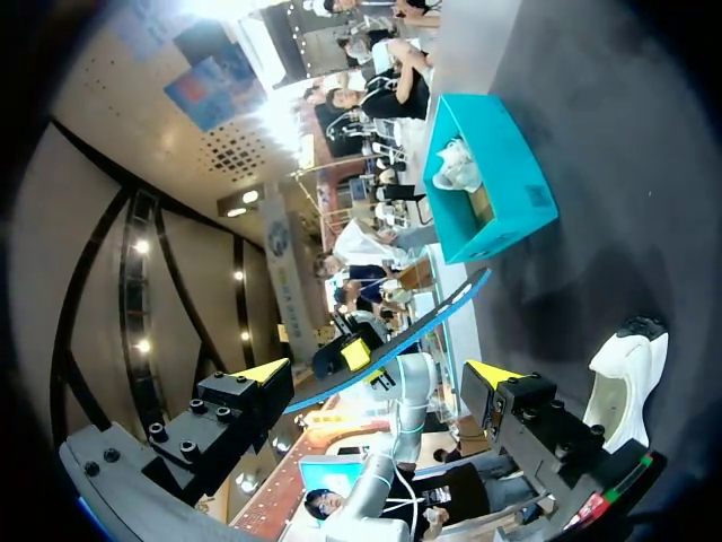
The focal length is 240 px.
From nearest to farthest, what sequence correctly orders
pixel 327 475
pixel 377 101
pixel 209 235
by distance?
pixel 327 475 → pixel 377 101 → pixel 209 235

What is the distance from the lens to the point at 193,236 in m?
4.516

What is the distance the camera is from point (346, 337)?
31.5cm

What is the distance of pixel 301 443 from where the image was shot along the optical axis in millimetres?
3756

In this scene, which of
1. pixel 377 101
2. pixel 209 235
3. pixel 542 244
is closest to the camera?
pixel 542 244

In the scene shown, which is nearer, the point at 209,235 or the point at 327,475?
the point at 327,475

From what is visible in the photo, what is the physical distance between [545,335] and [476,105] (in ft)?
1.659

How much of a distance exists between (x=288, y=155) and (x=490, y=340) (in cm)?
630.1

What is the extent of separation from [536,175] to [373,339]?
0.395m

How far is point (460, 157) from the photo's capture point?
478 millimetres

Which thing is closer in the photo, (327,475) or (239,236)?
(327,475)

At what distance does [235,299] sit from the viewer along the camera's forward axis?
18.415 feet

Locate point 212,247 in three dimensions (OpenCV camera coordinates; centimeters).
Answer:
(-435.9, -79.1, 516.8)

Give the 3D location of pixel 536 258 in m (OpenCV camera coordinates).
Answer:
(0.336, -0.042, 0.419)

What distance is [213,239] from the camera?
17.293ft

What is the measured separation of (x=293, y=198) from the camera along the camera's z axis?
244.28 inches

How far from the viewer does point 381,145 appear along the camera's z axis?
4.450 m

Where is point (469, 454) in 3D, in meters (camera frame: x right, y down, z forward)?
(0.783, 1.494, 1.484)

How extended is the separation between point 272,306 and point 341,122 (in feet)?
18.843

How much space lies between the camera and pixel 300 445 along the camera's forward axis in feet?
12.087

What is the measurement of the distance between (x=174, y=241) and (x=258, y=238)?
283.1cm

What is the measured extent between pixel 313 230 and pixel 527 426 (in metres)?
7.317
